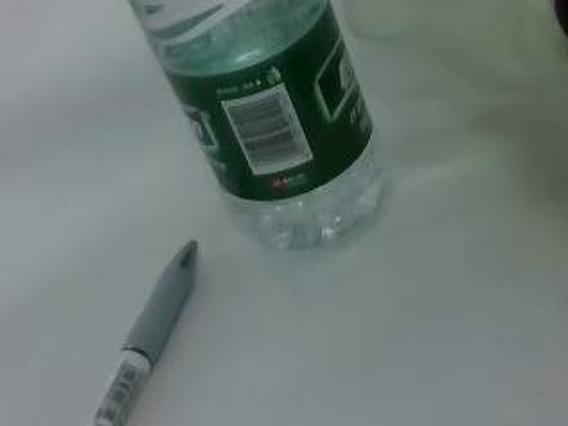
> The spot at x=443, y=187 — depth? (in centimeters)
39.0 cm
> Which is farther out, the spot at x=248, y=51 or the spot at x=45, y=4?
the spot at x=45, y=4
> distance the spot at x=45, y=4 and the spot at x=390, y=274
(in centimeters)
33.4 cm
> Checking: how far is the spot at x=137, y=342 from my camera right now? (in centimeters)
36.7 cm
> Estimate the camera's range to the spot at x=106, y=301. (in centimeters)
40.4 cm
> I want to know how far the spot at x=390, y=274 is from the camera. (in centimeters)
36.5 cm
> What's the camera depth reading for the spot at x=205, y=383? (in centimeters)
35.5 cm
